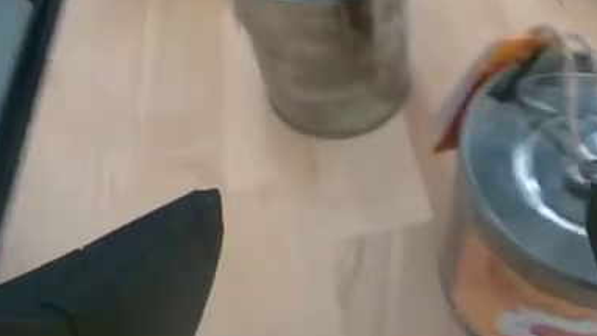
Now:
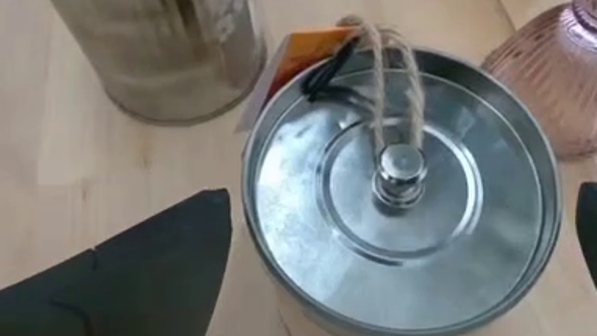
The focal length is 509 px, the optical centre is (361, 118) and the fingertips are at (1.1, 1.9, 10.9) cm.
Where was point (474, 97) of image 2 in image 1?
out of view
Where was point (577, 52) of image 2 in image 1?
out of view
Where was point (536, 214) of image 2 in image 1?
out of view
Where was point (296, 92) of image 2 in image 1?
[488, 93]
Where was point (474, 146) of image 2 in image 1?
out of view
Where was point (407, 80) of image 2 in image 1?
[595, 80]
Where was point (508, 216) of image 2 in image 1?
out of view
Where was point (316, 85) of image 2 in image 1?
[506, 87]
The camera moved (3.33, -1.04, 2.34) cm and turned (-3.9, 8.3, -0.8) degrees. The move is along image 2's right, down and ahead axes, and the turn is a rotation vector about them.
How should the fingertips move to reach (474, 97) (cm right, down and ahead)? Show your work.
In image 1: out of view, so can't triangulate
Depth ≈ 13.4 cm
Right of the camera = (x - centre x) × depth / focal length = (474 - 361) × 13.4 / 509 = 3.0 cm
Down from the camera = (y - centre y) × depth / focal length = (97 - 118) × 13.4 / 509 = -0.6 cm
From the fingertips = (right, down, depth) - fingertips = (3.0, -0.6, 13.4) - (1.1, 1.9, 10.9) = (1.9, -2.5, 2.5) cm
Is that point where the fingertips would close? no
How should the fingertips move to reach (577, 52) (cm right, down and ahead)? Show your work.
In image 1: out of view, so can't triangulate
Depth ≈ 20.2 cm
Right of the camera = (x - centre x) × depth / focal length = (577 - 361) × 20.2 / 509 = 8.6 cm
Down from the camera = (y - centre y) × depth / focal length = (52 - 118) × 20.2 / 509 = -2.6 cm
From the fingertips = (right, down, depth) - fingertips = (8.6, -2.6, 20.2) - (1.1, 1.9, 10.9) = (7.5, -4.5, 9.3) cm
Is that point where the fingertips would close? no
